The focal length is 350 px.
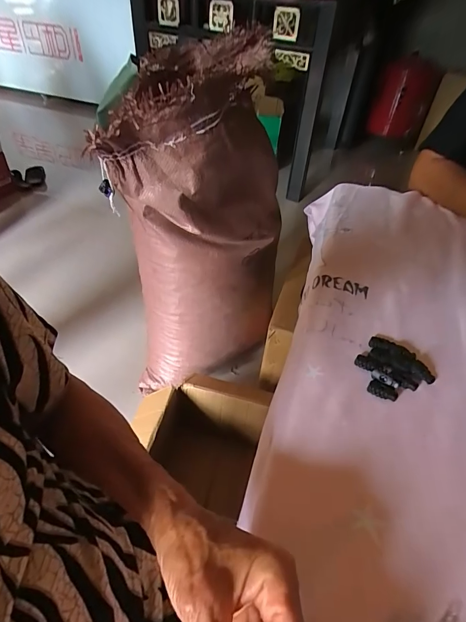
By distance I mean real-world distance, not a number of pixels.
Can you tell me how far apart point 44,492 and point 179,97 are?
0.448m

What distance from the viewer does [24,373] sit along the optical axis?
0.285 m

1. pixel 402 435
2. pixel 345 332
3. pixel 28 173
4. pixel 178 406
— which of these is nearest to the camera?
pixel 402 435

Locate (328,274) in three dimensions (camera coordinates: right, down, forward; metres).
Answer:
(0.137, -0.052, 0.505)

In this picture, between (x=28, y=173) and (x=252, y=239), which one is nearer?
(x=252, y=239)

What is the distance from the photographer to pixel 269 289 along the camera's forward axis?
0.787m

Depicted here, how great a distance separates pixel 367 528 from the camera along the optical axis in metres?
0.273

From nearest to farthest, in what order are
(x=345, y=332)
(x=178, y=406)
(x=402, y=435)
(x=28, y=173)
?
(x=402, y=435), (x=345, y=332), (x=178, y=406), (x=28, y=173)

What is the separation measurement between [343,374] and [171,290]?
1.474 ft

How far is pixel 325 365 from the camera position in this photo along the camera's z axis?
379 millimetres

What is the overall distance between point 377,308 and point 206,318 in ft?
1.395

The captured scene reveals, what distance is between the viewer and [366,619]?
0.772 ft

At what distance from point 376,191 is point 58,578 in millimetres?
818

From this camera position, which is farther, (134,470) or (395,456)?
(395,456)

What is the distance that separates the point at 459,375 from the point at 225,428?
543 mm

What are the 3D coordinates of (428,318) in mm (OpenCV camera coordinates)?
(249, 10, 449)

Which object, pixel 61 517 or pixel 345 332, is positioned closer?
pixel 61 517

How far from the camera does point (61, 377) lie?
1.048ft

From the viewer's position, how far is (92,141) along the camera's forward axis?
0.416 m

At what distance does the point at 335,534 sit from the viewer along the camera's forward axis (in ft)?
0.892

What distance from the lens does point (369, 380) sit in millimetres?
375

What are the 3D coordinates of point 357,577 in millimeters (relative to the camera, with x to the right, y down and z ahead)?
(89, 191, 252)

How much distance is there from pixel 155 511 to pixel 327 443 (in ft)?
0.529
